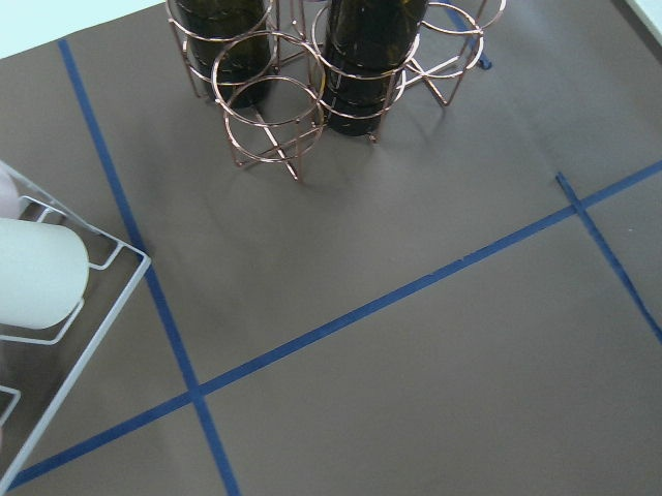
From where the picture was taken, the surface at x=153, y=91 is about 49 centimetres away.
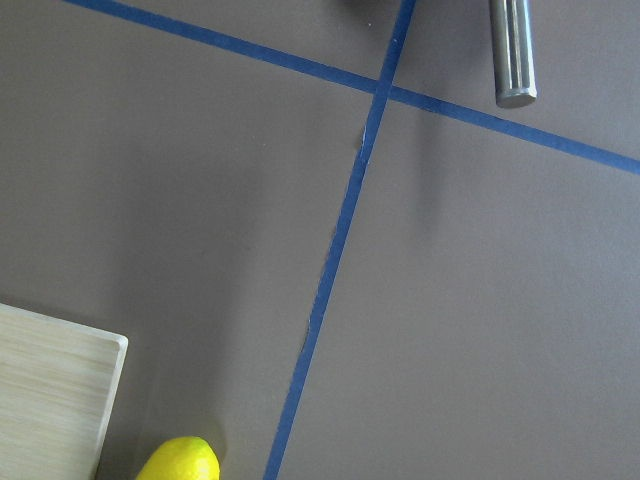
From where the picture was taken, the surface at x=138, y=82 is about 33 centimetres away.
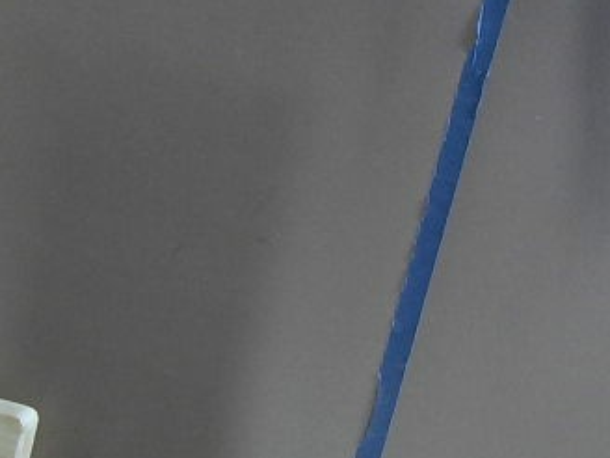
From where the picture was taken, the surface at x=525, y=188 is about 33 centimetres away.
